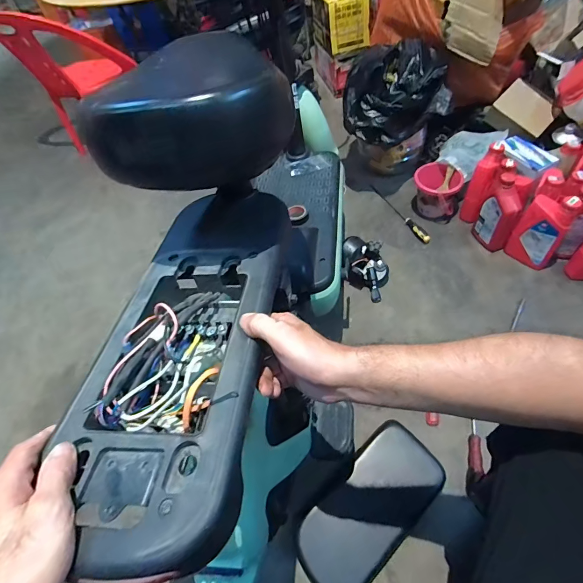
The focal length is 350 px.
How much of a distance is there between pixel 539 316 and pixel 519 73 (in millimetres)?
898

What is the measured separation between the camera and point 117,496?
28.3cm

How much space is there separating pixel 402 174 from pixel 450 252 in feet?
1.578

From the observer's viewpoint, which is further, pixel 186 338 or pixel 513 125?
pixel 513 125

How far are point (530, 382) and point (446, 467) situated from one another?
571 millimetres

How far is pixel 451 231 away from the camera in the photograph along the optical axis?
3.349 feet

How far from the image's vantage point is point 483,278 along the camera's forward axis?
0.973 m

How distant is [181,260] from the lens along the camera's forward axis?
0.454 m

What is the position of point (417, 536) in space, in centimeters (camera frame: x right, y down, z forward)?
(24.6, 46.9, 66.7)

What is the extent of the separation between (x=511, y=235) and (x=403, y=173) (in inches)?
20.76

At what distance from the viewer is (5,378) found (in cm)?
105.4

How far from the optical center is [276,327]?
324mm

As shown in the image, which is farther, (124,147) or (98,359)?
(98,359)

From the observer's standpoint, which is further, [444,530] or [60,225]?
[60,225]

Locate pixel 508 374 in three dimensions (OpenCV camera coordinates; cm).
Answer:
(17.9, 6.8, 27.3)

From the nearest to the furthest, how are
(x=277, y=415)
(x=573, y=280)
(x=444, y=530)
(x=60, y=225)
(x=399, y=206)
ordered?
(x=277, y=415), (x=444, y=530), (x=573, y=280), (x=399, y=206), (x=60, y=225)

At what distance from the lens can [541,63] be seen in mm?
1050

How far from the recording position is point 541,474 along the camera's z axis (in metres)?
0.315

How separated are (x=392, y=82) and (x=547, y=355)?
105.3 centimetres

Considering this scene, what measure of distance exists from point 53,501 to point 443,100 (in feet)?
4.076

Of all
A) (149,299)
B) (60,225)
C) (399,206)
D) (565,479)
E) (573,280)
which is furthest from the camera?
(60,225)

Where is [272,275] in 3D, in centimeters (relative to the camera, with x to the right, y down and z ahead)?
(-2.0, -2.0, 41.2)

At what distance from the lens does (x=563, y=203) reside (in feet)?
2.651
